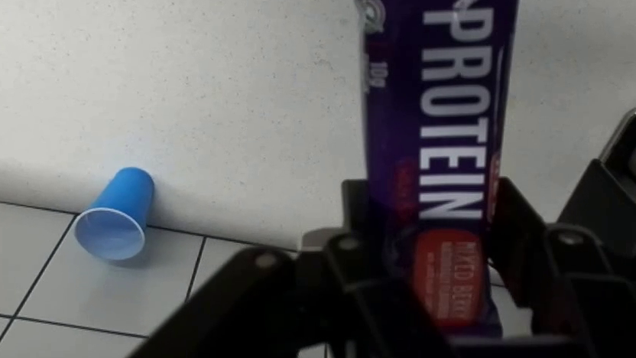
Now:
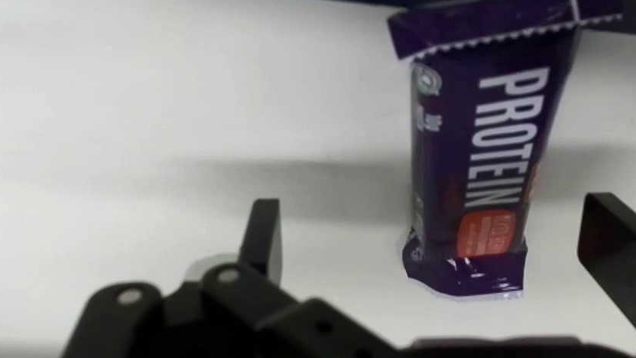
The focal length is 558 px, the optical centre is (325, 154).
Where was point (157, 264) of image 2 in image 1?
out of view
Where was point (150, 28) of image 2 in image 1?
out of view
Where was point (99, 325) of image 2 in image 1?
on the gripper
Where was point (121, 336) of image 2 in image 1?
on the gripper
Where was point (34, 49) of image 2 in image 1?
out of view
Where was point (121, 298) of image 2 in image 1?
on the gripper
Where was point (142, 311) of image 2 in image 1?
on the gripper
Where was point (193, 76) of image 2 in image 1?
out of view
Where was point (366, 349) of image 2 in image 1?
on the gripper
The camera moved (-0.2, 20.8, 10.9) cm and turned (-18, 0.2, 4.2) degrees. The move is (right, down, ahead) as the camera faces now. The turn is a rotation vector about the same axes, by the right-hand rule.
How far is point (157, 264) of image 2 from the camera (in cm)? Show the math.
In image 1: out of view, so can't triangulate
Depth ≈ 23.2 cm
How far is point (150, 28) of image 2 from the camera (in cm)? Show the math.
In image 1: out of view, so can't triangulate
Depth ≈ 14.2 cm
